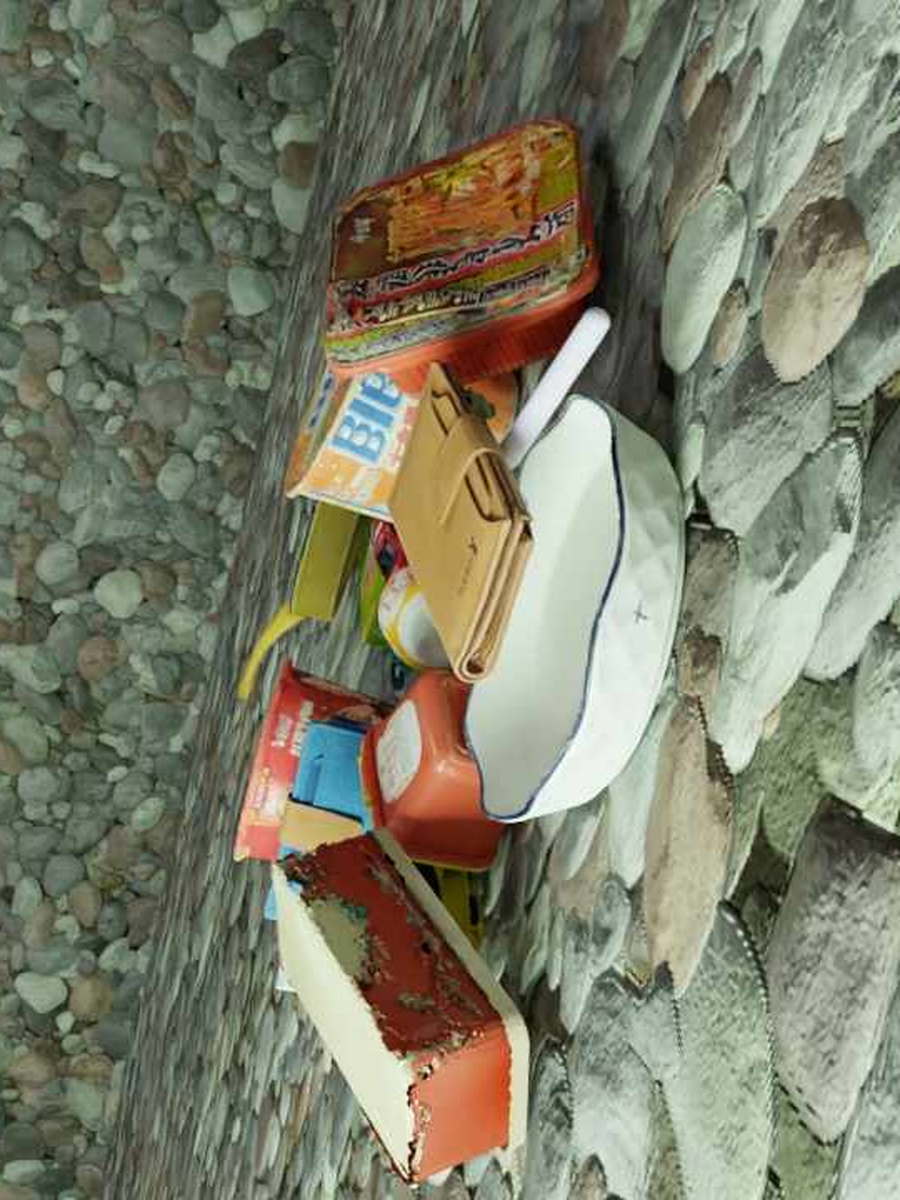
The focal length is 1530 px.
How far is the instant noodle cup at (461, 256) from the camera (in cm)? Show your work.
Opposite edges: (330, 259), (599, 259)
Physical span: about 15.9 cm
Span in the image = 599 - 330 = 269 px
Depth = focal length * physical span / span in the image = 1530 * 15.9 / 269 = 90.4 cm
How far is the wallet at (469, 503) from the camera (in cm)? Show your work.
Opposite edges: (423, 385), (500, 648)
Physical span: about 13.7 cm
Span in the image = sqrt((500 - 423)^2 + (648 - 385)^2) = 274 px
Depth = focal length * physical span / span in the image = 1530 * 13.7 / 274 = 76.5 cm
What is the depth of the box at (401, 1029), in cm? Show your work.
Opposite edges: (317, 847), (492, 1154)
Physical span: about 17.2 cm
Span in the image = sqrt((492 - 317)^2 + (1154 - 847)^2) = 353 px
Depth = focal length * physical span / span in the image = 1530 * 17.2 / 353 = 74.5 cm
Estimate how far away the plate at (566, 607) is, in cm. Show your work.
Opposite edges: (606, 404), (514, 823)
Physical span: about 20.5 cm
Span in the image = sqrt((606 - 514)^2 + (823 - 404)^2) = 429 px
Depth = focal length * physical span / span in the image = 1530 * 20.5 / 429 = 73.1 cm
